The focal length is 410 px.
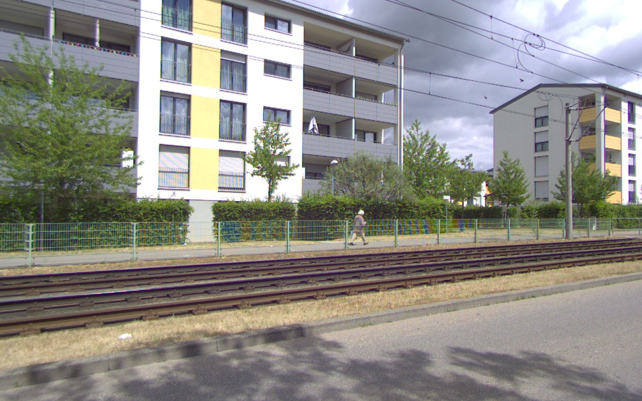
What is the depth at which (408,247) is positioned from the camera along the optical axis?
15300mm

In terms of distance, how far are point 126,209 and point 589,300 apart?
49.9 ft

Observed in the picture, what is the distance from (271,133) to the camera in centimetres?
2028

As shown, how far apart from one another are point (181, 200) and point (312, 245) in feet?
20.9

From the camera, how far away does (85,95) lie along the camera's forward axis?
602 inches

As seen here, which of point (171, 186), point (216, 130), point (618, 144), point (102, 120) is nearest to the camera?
point (102, 120)

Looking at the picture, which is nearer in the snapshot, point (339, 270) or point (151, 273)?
point (151, 273)

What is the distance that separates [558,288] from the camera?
24.9 feet

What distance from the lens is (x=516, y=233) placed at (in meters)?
21.5

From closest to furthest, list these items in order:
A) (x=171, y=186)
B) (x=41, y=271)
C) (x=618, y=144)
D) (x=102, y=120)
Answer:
(x=41, y=271), (x=102, y=120), (x=171, y=186), (x=618, y=144)

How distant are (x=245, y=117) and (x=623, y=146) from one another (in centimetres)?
4336

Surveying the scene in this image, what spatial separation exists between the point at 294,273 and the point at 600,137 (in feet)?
149

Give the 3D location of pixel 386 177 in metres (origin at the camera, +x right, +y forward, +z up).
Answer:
(3.63, 23.28, 1.24)

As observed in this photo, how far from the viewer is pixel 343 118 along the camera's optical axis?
2855 centimetres

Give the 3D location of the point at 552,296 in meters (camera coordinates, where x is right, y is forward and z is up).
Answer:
(3.76, 6.92, -1.51)

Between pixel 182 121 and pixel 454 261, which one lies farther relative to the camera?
pixel 182 121

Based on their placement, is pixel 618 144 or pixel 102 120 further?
pixel 618 144

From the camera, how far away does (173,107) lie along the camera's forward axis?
21492 mm

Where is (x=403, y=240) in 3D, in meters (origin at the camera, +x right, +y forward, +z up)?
(3.48, 17.80, -1.65)

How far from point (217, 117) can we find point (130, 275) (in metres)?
15.4

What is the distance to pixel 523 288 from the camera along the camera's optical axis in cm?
711

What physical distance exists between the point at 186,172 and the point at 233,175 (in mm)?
2733

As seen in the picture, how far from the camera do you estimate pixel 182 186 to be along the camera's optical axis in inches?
843
